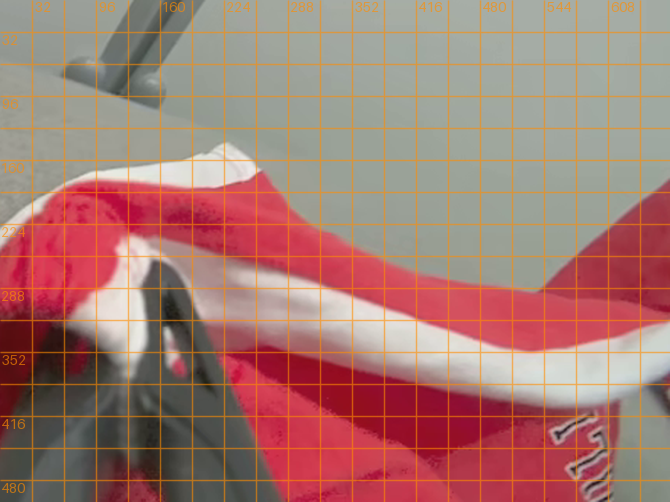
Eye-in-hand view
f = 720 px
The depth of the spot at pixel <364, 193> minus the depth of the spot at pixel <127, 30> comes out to -0.158 m.
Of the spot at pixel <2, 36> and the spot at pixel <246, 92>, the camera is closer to the spot at pixel <2, 36>.
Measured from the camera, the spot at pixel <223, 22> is 0.690 m away.
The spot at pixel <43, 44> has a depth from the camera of 0.606 m.
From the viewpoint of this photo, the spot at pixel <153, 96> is 0.700 m away.
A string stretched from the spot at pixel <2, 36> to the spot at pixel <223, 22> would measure 0.213 m.
